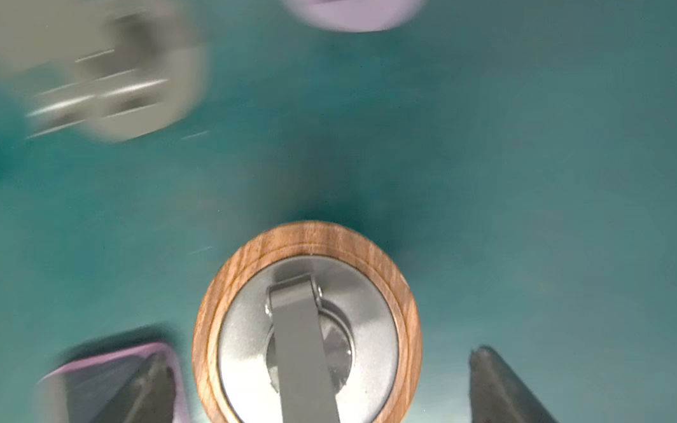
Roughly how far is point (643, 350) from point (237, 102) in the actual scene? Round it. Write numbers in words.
Ten inches.
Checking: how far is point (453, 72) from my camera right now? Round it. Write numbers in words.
Ten inches.
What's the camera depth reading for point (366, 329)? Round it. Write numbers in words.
Seven inches.
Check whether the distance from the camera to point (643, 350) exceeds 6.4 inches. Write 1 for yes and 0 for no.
1
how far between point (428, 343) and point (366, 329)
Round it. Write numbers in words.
Three inches.
